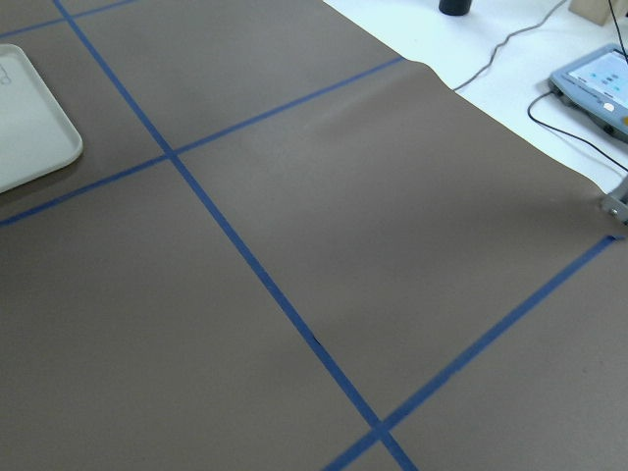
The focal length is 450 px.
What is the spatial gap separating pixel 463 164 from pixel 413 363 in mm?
279

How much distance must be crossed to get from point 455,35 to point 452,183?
1.836 feet

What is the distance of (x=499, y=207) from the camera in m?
0.53

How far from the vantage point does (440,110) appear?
0.64 m

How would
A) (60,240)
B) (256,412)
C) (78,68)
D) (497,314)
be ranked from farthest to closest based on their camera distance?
(78,68) → (60,240) → (497,314) → (256,412)

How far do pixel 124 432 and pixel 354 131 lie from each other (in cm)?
43.3

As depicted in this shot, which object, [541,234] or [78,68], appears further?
[78,68]

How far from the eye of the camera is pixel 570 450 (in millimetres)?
369

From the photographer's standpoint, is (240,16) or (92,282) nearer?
(92,282)

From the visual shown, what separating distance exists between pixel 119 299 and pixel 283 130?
298 mm

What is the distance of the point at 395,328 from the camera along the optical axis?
432 millimetres

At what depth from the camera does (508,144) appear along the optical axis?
0.60 metres

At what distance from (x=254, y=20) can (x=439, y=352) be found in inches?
24.85

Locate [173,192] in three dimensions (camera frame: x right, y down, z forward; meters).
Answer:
(-0.166, -0.048, 0.529)

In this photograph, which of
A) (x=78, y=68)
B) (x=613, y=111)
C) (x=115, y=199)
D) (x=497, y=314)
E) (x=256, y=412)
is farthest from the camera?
(x=613, y=111)

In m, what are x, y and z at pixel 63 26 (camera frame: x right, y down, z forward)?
(-0.415, -0.341, 0.744)

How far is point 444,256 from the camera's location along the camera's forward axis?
1.591 feet

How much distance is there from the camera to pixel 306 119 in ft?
2.03

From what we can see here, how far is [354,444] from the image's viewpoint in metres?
0.37

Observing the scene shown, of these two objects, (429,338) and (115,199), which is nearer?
(429,338)

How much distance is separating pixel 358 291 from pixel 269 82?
367mm

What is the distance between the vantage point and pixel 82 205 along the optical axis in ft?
1.69

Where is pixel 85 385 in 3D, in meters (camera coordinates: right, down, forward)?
(-0.197, 0.130, 0.389)
